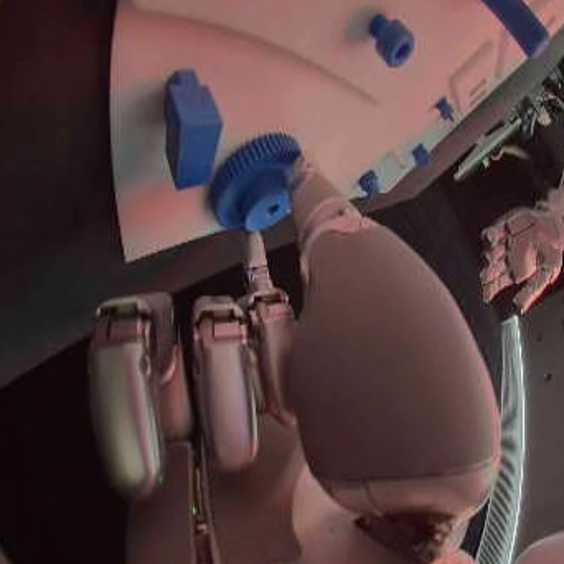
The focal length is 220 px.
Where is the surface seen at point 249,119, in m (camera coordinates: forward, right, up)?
(0.092, -0.016, 0.059)

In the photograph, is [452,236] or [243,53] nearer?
[243,53]

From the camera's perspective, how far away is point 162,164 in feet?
0.29

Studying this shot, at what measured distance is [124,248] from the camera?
0.382 feet

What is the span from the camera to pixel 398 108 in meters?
0.14

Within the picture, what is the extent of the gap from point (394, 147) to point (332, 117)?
136mm

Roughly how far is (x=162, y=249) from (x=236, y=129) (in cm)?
8.7

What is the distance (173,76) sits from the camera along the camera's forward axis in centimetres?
5.8

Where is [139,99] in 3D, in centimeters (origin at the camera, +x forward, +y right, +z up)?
(5.7, -4.9, 4.7)

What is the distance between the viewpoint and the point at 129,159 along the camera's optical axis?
0.240 ft

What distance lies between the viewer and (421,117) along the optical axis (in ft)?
0.57

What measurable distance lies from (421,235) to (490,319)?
48.66 inches

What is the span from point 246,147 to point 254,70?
0.123 feet

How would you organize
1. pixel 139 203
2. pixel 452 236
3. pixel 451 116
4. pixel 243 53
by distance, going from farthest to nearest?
1. pixel 452 236
2. pixel 451 116
3. pixel 139 203
4. pixel 243 53

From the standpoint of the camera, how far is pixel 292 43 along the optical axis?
6.5 cm

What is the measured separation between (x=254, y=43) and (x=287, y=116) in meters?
0.04

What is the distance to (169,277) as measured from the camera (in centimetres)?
19.9

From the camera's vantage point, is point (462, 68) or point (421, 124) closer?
point (462, 68)

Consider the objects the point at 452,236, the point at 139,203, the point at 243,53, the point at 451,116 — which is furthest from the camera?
the point at 452,236

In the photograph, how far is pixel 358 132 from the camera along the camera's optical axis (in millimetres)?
149

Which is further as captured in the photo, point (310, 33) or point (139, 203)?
point (139, 203)

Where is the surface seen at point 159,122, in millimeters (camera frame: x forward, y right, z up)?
(69, -47, 47)
